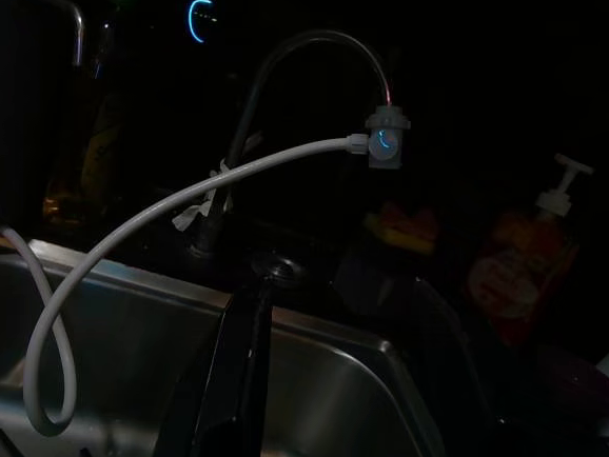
The z-distance from the camera to pixel (590, 374) is five hundred two millimetres.
Pixel (81, 223) sits four hundred ninety-one millimetres from the camera.
The distance of pixel (257, 305) from pixel (590, 374) is about five hundred sixty-five millimetres.
Comparing pixel (176, 431) with pixel (168, 333), the nearer to the camera is pixel (176, 431).
The distance from the camera to pixel (124, 406) comes out to five hundred twelve millimetres.
Pixel (61, 173) is at a depth of four hundred fifty-seven millimetres.
The real-world distance between pixel (124, 406) and pixel (168, 333) is approximately one hundred sixteen millimetres.
In the real scene, pixel (176, 431) and pixel (61, 173) are separated by four hundred seventy millimetres, point to point.
